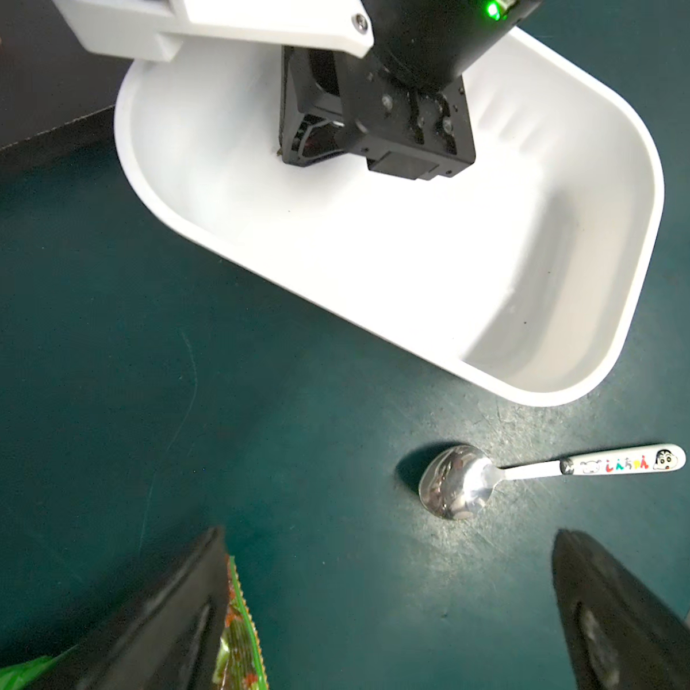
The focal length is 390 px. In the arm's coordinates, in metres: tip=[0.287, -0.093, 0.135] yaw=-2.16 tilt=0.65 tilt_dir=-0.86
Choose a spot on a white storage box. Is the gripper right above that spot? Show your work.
White storage box: at (487, 267)
Going straight down, the gripper lands at: (351, 467)
Error right in the image ≈ 0.083 m
Error up in the image ≈ 0.112 m
Image right, in the arm's axes = (cos(yaw), sin(yaw)) = (cos(-2.16), sin(-2.16)) = (-0.556, -0.831)
Image up, in the arm's axes = (-sin(yaw), cos(yaw)) = (0.831, -0.556)
Move = error right × image right + error up × image up = 0.083 × (-0.556, -0.831) + 0.112 × (0.831, -0.556) = (0.047, -0.131) m
New position = tip + move = (0.287, -0.093) + (0.047, -0.131) = (0.334, -0.224) m
Distance to move = √(0.047² + (-0.131)²) = 0.139 m
Lined up (within 0.02 m)? 0.139 ≥ 0.02, so no
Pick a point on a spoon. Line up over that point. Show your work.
Spoon: at (460, 478)
Going straight down, the gripper lands at: (351, 467)
Error right in the image ≈ 0.055 m
Error up in the image ≈ -0.003 m
Image right, in the arm's axes = (cos(yaw), sin(yaw)) = (cos(-2.16), sin(-2.16)) = (-0.556, -0.831)
Image up, in the arm's axes = (-sin(yaw), cos(yaw)) = (0.831, -0.556)
Move = error right × image right + error up × image up = 0.055 × (-0.556, -0.831) + (-0.003) × (0.831, -0.556) = (-0.033, -0.044) m
New position = tip + move = (0.287, -0.093) + (-0.033, -0.044) = (0.254, -0.137) m
Distance to move = √((-0.033)² + (-0.044)²) = 0.055 m
Lined up before the move (within 0.02 m)? 0.055 ≥ 0.02, so no
